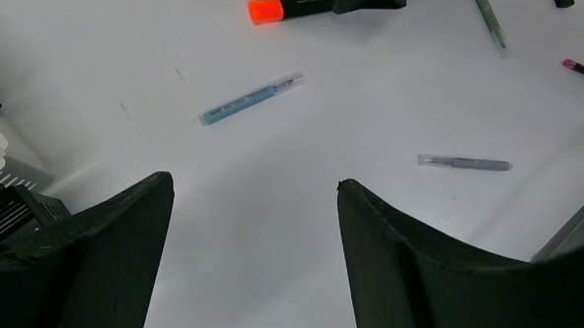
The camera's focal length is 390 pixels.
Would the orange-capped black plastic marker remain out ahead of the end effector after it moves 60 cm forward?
no

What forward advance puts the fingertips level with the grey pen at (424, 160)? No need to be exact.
18 cm

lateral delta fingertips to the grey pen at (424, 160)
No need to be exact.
right 18 cm

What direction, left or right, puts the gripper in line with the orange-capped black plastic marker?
right

